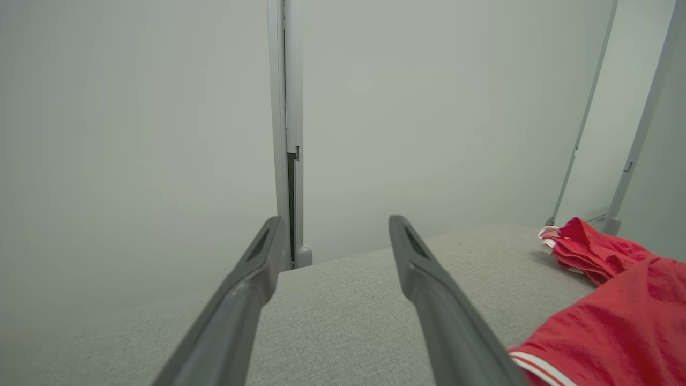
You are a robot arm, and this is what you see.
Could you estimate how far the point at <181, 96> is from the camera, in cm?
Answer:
About 48.5 centimeters.
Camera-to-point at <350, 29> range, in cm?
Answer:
About 56.1 centimeters.
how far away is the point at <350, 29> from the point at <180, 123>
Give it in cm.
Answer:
About 40.5 centimeters.
